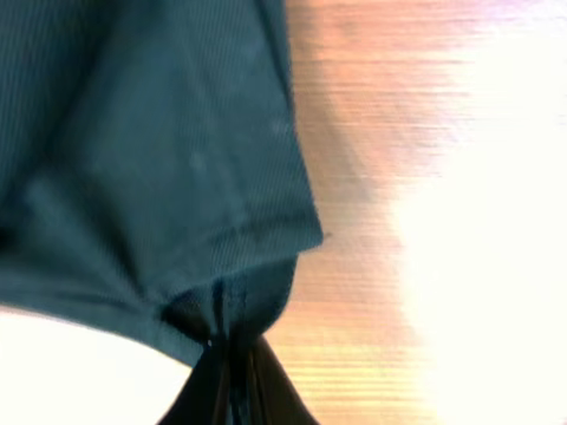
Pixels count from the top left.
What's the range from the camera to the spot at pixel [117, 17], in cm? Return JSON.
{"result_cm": 8.9}

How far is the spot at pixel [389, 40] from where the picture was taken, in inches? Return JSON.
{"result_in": 3.7}

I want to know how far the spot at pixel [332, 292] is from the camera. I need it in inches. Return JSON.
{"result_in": 5.2}

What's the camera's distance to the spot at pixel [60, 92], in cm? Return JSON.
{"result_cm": 9.6}

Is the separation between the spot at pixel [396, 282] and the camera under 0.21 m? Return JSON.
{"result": true}

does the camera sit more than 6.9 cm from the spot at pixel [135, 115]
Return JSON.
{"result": true}

